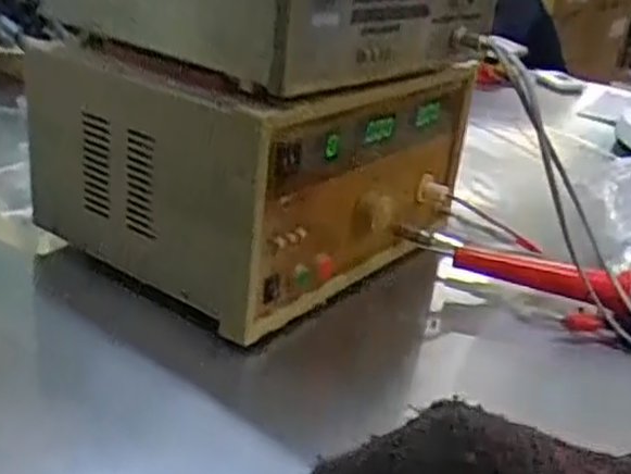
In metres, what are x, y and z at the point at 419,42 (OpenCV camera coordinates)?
(0.081, -0.151, 0.606)

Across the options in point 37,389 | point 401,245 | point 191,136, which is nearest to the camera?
point 191,136

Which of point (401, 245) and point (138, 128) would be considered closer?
point (138, 128)

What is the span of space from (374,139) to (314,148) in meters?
0.071

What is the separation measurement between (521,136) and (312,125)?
60.9 cm

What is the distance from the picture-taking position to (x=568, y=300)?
26.20 inches

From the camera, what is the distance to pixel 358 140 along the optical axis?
0.607 meters

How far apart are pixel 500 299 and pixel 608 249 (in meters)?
0.122

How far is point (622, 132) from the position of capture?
3.584ft

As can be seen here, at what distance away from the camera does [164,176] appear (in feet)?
1.919

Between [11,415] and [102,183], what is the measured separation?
7.85 inches

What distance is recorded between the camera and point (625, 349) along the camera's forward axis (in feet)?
2.041

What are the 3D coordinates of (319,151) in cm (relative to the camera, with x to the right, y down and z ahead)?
(0.3, -6.3, 57.5)

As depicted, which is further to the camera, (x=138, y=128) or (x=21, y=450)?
(x=21, y=450)

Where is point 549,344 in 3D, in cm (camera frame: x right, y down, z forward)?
(18.5, 8.5, 61.9)

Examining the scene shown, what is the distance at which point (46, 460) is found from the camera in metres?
0.630

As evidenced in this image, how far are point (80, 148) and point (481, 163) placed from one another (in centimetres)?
51.5

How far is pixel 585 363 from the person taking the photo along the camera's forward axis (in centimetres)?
61.3

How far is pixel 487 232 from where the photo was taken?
750 millimetres

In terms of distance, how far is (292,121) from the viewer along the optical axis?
0.519 metres

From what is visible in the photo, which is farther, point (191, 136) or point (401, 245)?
point (401, 245)

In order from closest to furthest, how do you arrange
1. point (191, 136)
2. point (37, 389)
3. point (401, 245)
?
point (191, 136) < point (37, 389) < point (401, 245)

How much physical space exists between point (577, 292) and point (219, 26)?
1.215 feet
